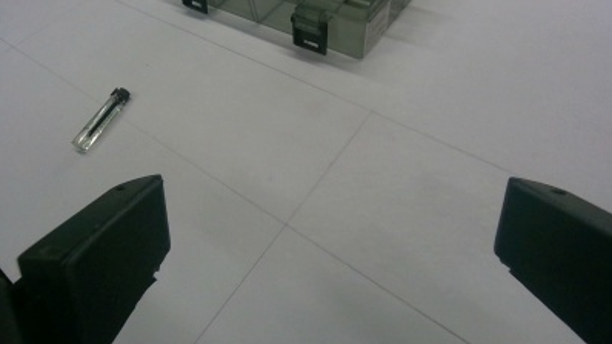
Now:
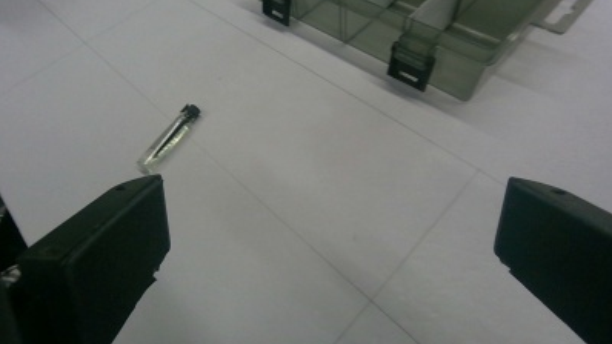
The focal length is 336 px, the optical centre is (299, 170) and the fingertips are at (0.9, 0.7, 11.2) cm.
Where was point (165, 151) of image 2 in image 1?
[98, 130]
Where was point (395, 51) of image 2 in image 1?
[295, 21]
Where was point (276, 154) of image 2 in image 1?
[201, 121]
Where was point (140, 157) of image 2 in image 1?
[75, 137]
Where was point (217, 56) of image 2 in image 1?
[143, 45]
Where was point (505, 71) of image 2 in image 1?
[392, 32]
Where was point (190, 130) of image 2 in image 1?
[122, 111]
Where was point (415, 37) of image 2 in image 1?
[307, 6]
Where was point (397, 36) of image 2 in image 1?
[294, 8]
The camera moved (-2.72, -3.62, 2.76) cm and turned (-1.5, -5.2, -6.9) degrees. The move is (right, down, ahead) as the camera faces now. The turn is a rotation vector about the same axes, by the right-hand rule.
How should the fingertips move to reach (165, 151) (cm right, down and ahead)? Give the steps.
In image 1: (98, 130)
Lens distortion: small
Without the rotation = (98, 130) rotated by (1.5, 5.2, 6.9) degrees = (143, 102)
Shift in y = 102 − 151 = -49 px
Pixels from centre = 102 − 170 = -68 px
Depth = (focal length × move down − pixels from centre × move ahead) / shift = (336 × (-3.62) − (-68) × 2.76) / (-49) = (-1216.32 − (-187.68)) / (-49) = -1028.64 / (-49) = 21.0 cm
Right of the camera = (x − centre x) × depth / focal length = (165 − 299) × 21.0 / 336 = -8.4 cm
Down from the camera = (y − centre y) × depth / focal length = (151 − 170) × 21.0 / 336 = -1.2 cm
From the fingertips = (right, down, depth) − fingertips = (-8.4, -1.2, 21.0) − (0.9, 0.7, 11.2) = (-9.3, -1.9, 9.8) cm
If I closed now, would that point be between the fingertips? no
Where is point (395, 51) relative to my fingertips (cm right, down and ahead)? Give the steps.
In image 1: (295, 21)
Lens distortion: small
Without the rotation = (295, 21) rotated by (1.5, 5.2, 6.9) degrees = (344, 12)
Shift in x = 344 − 395 = -51 px
Pixels from centre = 344 − 299 = 45 px
Depth = (focal length × move right − pixels from centre × move ahead) / shift = (336 × (-2.72) − 45 × 2.76) / (-51) = (-913.92 − 124.2) / (-51) = -1038.12 / (-51) = 20.4 cm
Right of the camera = (x − centre x) × depth / focal length = (395 − 299) × 20.4 / 336 = 5.8 cm
Down from the camera = (y − centre y) × depth / focal length = (51 − 170) × 20.4 / 336 = -7.2 cm
From the fingertips = (right, down, depth) − fingertips = (5.8, -7.2, 20.4) − (0.9, 0.7, 11.2) = (4.9, -7.9, 9.2) cm
If I closed now, would that point be between the fingertips? no
